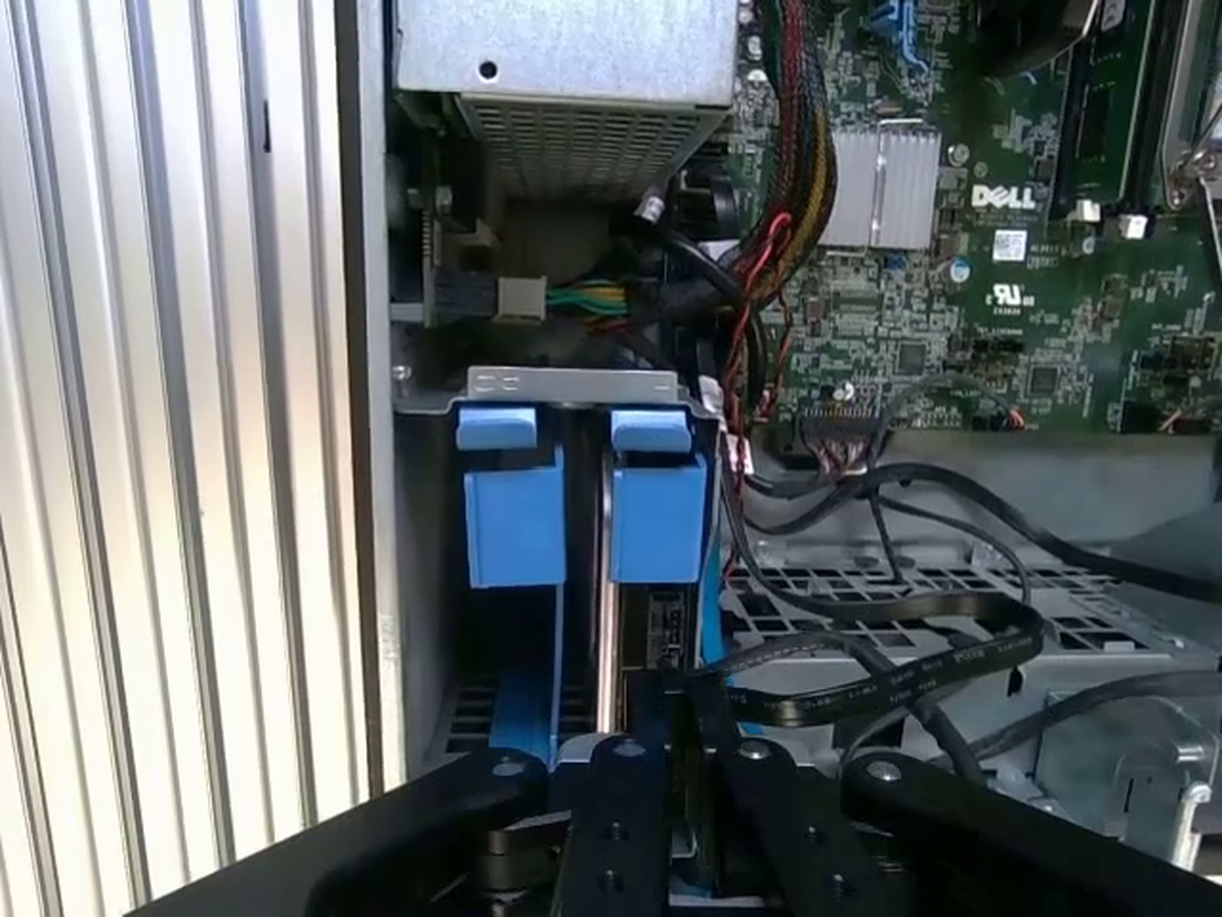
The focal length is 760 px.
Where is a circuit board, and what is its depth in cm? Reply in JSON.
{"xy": [1083, 323], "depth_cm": 30.8}
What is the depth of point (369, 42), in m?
0.128
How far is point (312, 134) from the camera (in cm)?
28.7
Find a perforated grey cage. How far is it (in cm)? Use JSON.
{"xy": [587, 96], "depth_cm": 13.9}
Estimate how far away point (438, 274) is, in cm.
17.0
